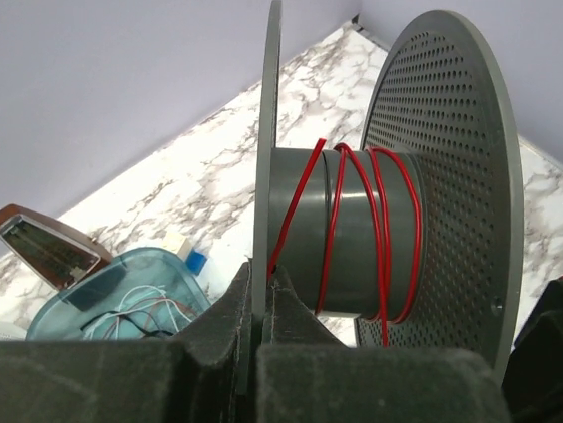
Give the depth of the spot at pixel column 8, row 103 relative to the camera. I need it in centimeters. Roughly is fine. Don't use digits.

Fifty-four centimetres

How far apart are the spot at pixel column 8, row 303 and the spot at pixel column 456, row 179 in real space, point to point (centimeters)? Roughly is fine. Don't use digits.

Seventy-five centimetres

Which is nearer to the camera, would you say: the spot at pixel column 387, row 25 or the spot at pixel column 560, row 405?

The spot at pixel column 560, row 405

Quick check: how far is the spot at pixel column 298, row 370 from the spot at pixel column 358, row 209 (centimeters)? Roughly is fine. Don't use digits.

Thirteen centimetres

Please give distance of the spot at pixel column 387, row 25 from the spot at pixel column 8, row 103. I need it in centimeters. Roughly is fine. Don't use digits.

Seventy-five centimetres

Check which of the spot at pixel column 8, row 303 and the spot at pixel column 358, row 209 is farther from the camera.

The spot at pixel column 8, row 303

